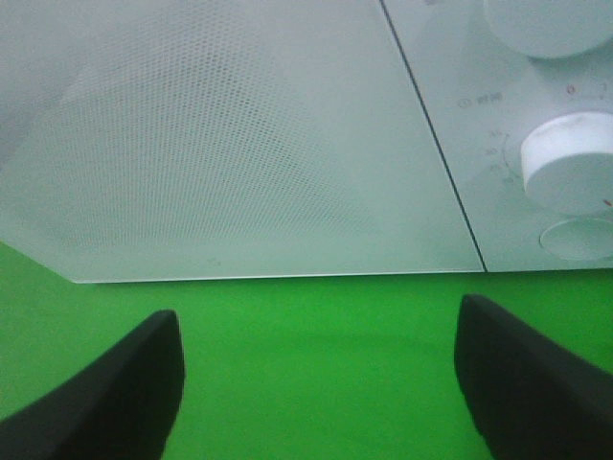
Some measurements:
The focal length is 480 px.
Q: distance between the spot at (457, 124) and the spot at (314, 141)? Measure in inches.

2.2 in

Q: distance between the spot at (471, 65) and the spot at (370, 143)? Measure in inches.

2.0 in

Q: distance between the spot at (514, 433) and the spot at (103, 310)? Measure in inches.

14.1 in

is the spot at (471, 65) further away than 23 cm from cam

no

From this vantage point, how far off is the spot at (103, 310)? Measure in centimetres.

38.4 cm

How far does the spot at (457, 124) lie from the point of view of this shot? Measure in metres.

0.172 m

